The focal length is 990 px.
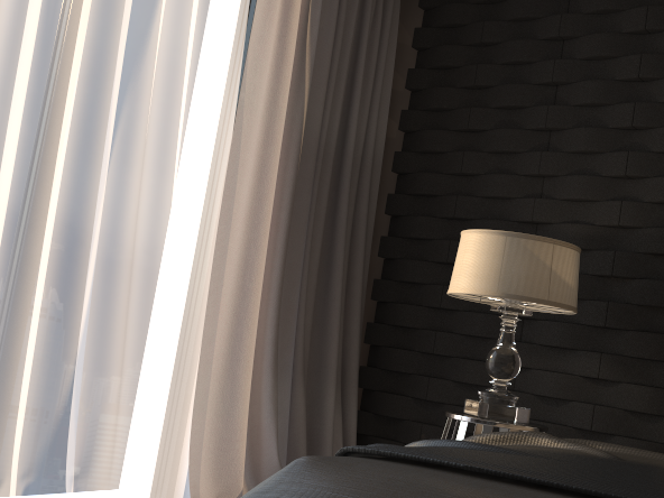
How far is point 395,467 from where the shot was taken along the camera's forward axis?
1.83m

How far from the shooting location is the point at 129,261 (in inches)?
137

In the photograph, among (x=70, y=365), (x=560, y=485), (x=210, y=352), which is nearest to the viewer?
(x=560, y=485)

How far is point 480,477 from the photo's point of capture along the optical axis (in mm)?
1745

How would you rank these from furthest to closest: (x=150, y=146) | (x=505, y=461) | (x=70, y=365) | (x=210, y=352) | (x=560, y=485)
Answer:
(x=210, y=352)
(x=150, y=146)
(x=70, y=365)
(x=505, y=461)
(x=560, y=485)

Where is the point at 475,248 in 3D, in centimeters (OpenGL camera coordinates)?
(49, 0, -333)

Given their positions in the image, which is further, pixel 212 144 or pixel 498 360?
pixel 212 144

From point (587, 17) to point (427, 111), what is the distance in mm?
865

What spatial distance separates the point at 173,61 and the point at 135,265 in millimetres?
730

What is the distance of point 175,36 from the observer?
359 centimetres

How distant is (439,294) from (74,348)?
5.27 feet

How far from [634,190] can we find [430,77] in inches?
47.6

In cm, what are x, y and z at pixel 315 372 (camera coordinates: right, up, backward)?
(-7, -53, -427)

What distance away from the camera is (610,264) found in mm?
3716

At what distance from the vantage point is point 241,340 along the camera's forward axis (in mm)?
3891

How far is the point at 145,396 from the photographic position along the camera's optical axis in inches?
142

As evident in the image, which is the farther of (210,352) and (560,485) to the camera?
(210,352)

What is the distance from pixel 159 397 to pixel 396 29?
2.09m

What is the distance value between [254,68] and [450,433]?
1685mm

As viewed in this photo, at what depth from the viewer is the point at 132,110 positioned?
3.45 m

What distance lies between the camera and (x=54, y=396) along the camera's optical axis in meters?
3.27

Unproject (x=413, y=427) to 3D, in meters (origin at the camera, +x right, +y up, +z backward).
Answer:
(0.35, -0.77, -4.23)

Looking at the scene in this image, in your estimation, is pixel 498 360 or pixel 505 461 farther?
pixel 498 360
